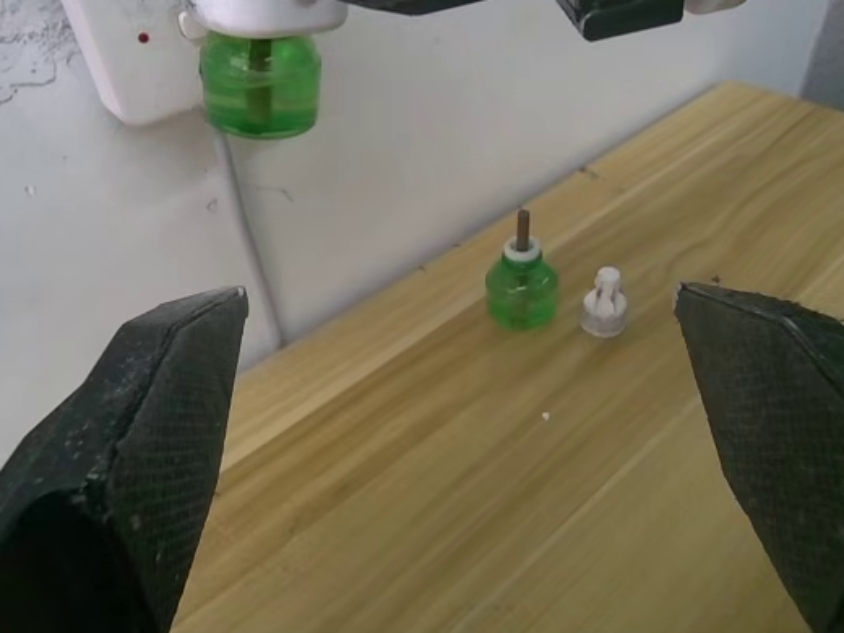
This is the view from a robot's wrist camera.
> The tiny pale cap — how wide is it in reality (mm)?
It's about 26 mm across.
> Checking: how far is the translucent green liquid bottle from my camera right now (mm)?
It's 207 mm away.
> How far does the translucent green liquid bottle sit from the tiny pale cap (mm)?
roughly 240 mm
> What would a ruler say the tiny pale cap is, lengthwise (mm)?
Around 41 mm long.
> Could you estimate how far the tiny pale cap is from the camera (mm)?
Its depth is about 365 mm.
